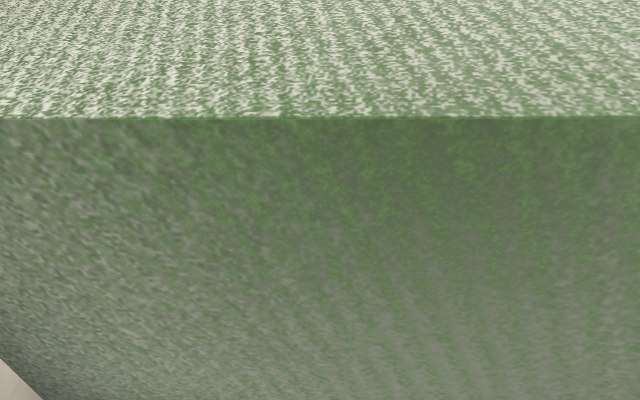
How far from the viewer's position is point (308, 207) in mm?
348

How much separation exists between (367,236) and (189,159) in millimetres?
142

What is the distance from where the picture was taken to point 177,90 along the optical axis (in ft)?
1.109

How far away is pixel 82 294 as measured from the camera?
47.3 centimetres

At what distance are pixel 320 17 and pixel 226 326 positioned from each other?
1.009ft

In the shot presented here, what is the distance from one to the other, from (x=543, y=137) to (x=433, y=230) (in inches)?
3.97

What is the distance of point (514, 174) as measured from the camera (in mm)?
304

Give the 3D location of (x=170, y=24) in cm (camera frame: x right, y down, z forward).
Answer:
(-13.7, -16.0, 43.4)

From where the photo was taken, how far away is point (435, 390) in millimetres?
506

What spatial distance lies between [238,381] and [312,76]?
38.2 centimetres

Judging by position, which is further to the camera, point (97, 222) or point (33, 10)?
point (33, 10)

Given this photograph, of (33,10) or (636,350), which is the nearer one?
(636,350)

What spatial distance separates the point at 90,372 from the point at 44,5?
0.433 meters

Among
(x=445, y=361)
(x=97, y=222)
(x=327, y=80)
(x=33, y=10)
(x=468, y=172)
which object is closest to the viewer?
(x=468, y=172)

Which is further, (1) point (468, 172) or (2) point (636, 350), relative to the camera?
(2) point (636, 350)

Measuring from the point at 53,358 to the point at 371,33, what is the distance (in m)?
0.532

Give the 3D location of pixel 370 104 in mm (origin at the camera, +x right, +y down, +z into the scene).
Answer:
(32, -60, 301)

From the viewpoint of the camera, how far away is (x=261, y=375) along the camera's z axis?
0.537 m

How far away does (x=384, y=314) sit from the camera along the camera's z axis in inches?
16.76

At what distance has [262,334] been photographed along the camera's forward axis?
47.7 cm

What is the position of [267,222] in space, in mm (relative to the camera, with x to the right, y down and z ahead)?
(-40, 17, 365)

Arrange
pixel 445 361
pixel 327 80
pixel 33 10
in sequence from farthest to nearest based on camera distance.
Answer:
1. pixel 33 10
2. pixel 445 361
3. pixel 327 80

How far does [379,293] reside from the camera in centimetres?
40.6
